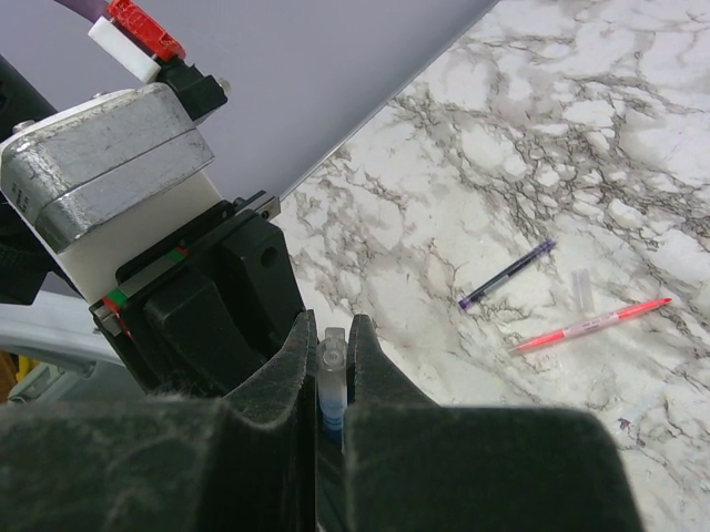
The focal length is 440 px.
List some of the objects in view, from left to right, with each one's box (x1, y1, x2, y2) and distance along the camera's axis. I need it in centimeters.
- dark purple pen: [458, 239, 557, 310]; 45.1 cm
- red pen: [511, 298, 672, 352]; 38.7 cm
- clear plastic cap: [572, 268, 595, 315]; 41.2 cm

